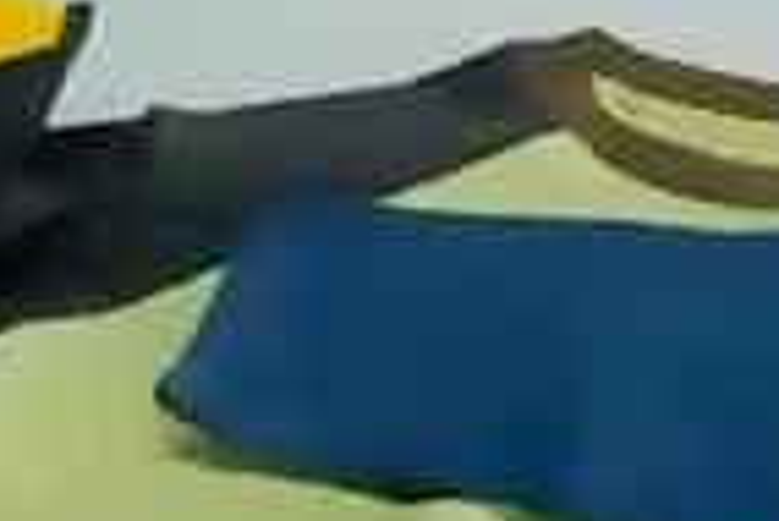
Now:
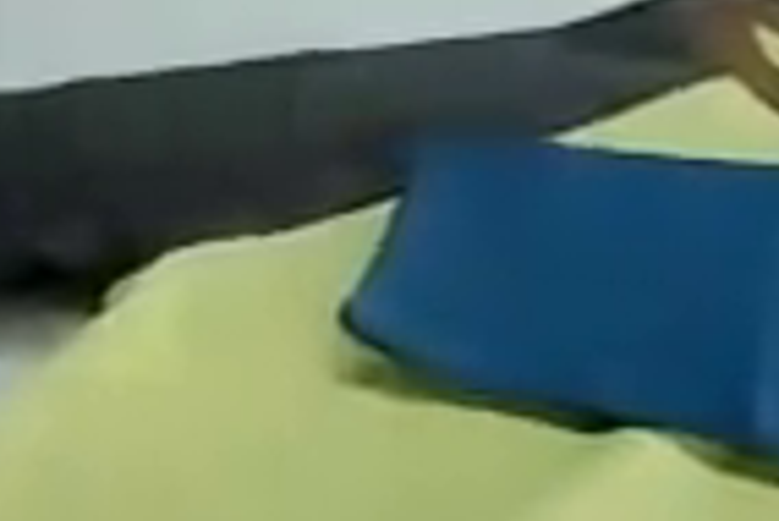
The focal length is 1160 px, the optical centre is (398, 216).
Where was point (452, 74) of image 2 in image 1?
[291, 135]
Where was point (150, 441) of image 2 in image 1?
out of view
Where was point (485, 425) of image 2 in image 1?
[308, 497]
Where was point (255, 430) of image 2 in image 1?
[83, 507]
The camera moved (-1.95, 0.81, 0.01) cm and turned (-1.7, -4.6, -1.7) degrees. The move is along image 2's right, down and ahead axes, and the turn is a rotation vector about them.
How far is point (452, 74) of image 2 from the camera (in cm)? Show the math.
Match in image 1: (291, 135)
Lens distortion: small
Without the rotation = (291, 135) rotated by (1.7, 4.6, 1.7) degrees = (387, 99)
Disparity in x = 387 − 452 = -65 px
Pixels from centre = 387 − 398 = -11 px
Depth = (focal length × move right − pixels from centre × move ahead) / disparity = (1160 × (-1.95) − (-11) × 0.01) / (-65) = (-2262 − (-0.11)) / (-65) = -2261.89 / (-65) = 34.8 cm
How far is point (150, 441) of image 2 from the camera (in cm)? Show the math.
Match in image 1: out of view, so can't triangulate
Depth ≈ 24.6 cm
